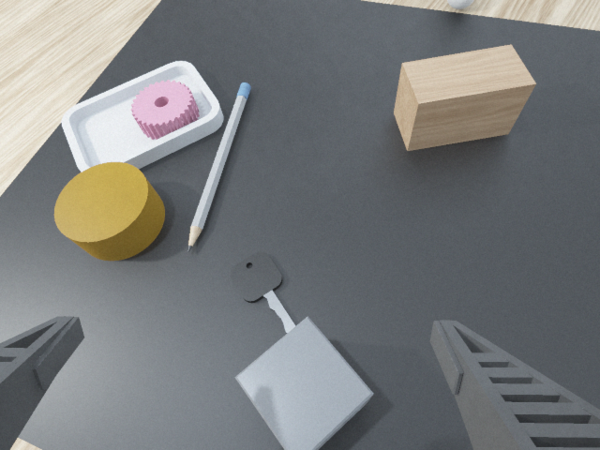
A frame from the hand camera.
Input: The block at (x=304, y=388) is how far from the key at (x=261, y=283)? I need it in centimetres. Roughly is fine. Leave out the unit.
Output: 8
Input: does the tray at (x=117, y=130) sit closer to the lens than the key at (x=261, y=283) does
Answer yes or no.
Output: no
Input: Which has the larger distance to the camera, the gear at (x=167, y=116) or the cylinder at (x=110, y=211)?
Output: gear
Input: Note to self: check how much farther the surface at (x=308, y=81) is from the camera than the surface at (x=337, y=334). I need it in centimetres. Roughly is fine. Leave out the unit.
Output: 10
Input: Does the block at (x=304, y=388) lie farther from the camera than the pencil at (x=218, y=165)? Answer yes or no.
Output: no
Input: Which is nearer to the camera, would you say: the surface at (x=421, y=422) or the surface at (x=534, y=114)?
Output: surface at (x=421, y=422)
